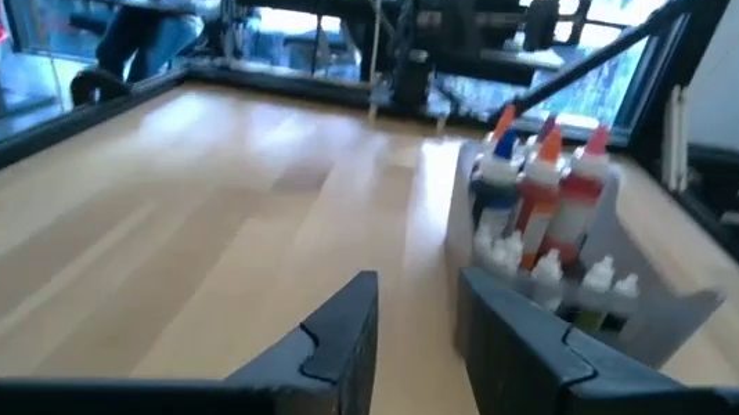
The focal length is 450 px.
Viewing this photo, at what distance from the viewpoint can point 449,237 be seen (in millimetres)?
397

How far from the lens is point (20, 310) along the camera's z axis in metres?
0.25

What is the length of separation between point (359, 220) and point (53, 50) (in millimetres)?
3431

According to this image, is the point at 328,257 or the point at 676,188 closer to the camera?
the point at 328,257

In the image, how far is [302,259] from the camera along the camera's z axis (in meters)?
0.35

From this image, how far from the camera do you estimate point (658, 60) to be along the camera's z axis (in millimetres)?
630

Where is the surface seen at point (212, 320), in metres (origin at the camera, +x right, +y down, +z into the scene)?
(-0.097, 0.069, 0.273)

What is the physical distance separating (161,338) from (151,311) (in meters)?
0.03

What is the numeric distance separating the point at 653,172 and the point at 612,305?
42.1 cm

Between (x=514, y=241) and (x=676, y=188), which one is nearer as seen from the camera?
(x=514, y=241)

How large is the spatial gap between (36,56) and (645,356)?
3939 millimetres

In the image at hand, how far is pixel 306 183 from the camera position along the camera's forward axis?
466 millimetres

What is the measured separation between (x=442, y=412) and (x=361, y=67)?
0.85 metres

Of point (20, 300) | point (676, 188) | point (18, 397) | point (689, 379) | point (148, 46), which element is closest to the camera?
point (18, 397)

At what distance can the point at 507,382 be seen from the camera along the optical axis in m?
0.07

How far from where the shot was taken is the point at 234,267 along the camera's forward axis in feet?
1.06

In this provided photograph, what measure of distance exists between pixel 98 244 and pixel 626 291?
37.5 cm

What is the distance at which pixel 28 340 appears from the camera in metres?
0.24

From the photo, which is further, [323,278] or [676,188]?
[676,188]

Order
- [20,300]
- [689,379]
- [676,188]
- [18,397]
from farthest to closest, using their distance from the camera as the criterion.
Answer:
[676,188]
[689,379]
[20,300]
[18,397]

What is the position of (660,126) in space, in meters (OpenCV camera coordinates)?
(0.420, -0.117, 0.647)

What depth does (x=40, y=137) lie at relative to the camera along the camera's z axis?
0.44m

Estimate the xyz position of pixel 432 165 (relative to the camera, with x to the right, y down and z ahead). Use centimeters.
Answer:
(7.8, -5.2, 55.7)
